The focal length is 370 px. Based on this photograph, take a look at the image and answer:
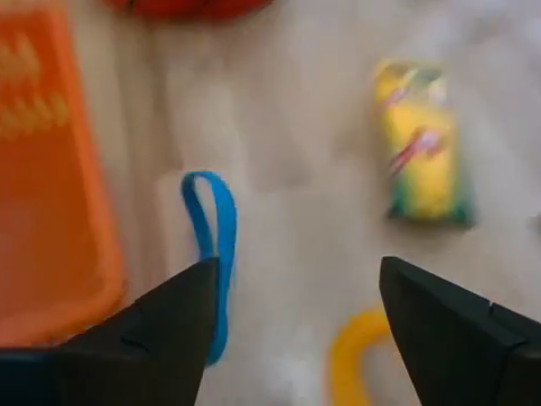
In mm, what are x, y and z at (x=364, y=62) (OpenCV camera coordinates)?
(57, -85, 222)

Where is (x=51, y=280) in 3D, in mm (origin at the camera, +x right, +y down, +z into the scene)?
(-86, 30, 142)

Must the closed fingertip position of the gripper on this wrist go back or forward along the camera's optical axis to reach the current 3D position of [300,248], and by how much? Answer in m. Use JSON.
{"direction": "forward", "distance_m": 0.046}

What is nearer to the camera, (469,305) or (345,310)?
(469,305)

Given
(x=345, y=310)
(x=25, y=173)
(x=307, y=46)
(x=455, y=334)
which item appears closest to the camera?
(x=455, y=334)

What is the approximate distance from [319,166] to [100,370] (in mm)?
147

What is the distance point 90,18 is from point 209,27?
77mm

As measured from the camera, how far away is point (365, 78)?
0.703 ft

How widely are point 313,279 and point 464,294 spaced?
0.242 ft

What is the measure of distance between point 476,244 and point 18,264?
19.2 centimetres

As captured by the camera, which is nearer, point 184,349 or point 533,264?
point 184,349

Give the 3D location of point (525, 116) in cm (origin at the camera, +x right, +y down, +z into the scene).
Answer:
(14.2, -4.8, 20.3)

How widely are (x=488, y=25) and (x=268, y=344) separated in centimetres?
25.5

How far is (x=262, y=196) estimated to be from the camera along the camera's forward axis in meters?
0.169

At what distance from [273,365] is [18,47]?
15.7 centimetres

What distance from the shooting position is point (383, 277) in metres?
0.107

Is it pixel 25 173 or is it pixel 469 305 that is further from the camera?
pixel 25 173

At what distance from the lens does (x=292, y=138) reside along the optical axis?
0.188 meters

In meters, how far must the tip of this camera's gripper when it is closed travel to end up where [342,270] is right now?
0.047

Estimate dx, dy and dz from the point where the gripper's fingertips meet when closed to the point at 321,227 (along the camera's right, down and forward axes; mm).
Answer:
(13, -9, 52)

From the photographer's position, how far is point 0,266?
0.144 metres

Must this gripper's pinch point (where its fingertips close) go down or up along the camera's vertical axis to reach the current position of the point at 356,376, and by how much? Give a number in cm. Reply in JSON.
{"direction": "down", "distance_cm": 4.0}

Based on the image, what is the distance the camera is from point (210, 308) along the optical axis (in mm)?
93

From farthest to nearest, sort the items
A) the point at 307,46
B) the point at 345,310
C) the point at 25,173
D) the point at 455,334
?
the point at 307,46 > the point at 25,173 > the point at 345,310 > the point at 455,334

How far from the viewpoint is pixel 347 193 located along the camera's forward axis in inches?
6.74

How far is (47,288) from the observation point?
14.1 cm

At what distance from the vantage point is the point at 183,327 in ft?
0.244
